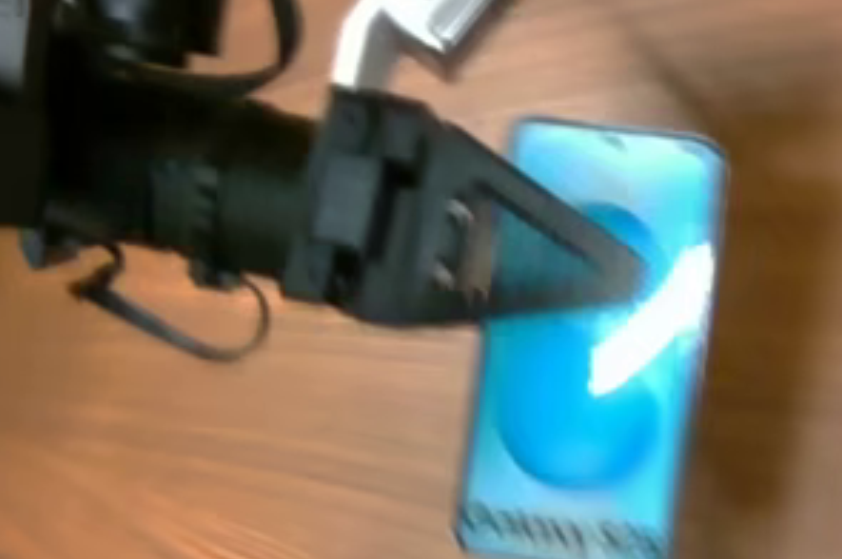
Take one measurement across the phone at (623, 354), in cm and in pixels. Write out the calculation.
Actual size ≈ 7.1 cm
Opposite edges: (483, 334), (700, 366)
Size in pixels = √((700 − 483)² + (366 − 334)²) = 219 px
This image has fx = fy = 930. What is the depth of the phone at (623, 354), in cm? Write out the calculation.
Distance = focal length × actual size ÷ size in pixels = 930 × 7.1 ÷ 219 = 30.2 cm
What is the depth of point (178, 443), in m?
0.564
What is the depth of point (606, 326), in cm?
29.5
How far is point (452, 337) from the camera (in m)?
0.429
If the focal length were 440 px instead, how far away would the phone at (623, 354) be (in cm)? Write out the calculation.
Distance = focal length × actual size ÷ size in pixels = 440 × 7.1 ÷ 219 = 14.3 cm
